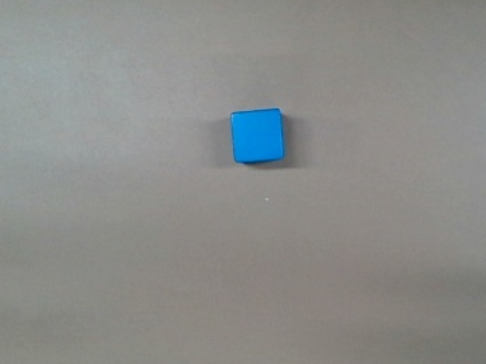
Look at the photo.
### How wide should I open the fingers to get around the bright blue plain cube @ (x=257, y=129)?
~5.0 centimeters

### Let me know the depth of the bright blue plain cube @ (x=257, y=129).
~50.8 centimeters

